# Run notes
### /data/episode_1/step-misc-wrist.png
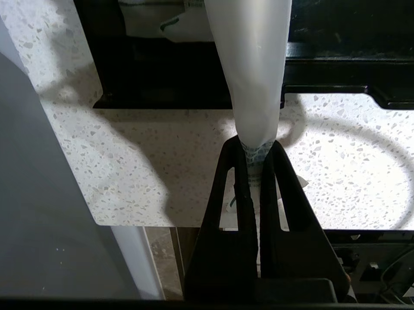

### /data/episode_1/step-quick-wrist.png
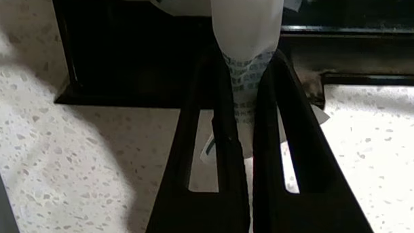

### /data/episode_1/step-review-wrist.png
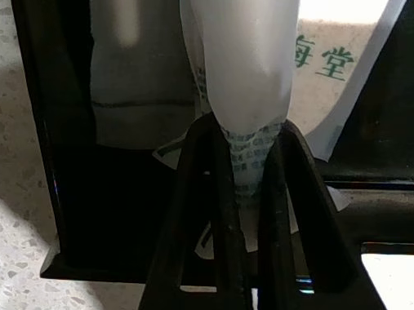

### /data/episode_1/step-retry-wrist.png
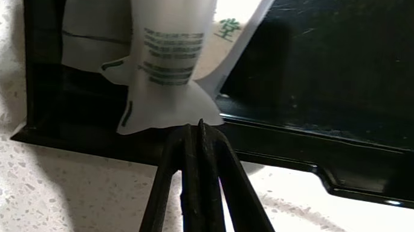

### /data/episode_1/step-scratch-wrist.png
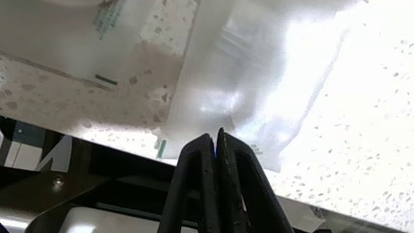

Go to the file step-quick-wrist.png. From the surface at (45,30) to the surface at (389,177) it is 0.179 meters.
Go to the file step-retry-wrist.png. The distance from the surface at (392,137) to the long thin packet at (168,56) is 0.127 meters.
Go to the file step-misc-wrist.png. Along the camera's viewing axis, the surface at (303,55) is 0.150 meters out.
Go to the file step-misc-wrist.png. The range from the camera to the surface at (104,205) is 0.254 meters.
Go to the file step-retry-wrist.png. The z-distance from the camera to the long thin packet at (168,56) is 0.129 meters.
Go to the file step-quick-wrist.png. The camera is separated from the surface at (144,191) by 0.241 meters.
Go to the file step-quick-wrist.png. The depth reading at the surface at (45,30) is 0.183 meters.
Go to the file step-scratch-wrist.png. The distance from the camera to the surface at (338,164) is 0.275 meters.
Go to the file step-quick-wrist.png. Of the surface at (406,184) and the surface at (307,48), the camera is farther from the surface at (406,184).
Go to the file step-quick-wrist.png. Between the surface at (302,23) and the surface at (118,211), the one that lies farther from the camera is the surface at (118,211).
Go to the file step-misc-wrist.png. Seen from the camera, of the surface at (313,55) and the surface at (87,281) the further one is the surface at (87,281).
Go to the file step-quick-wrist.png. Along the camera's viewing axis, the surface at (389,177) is 0.226 meters out.
